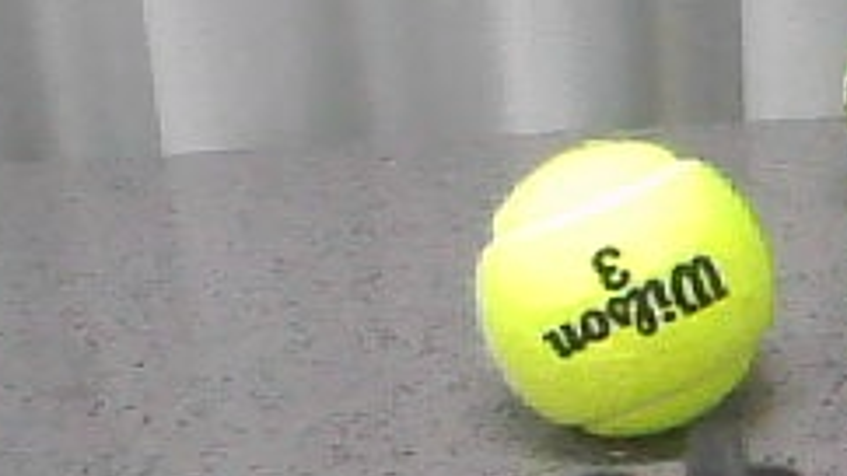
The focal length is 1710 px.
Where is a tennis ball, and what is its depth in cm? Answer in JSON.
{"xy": [624, 288], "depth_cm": 36.8}
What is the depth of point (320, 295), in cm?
50.9
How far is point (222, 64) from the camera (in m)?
0.675
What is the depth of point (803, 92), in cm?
67.8
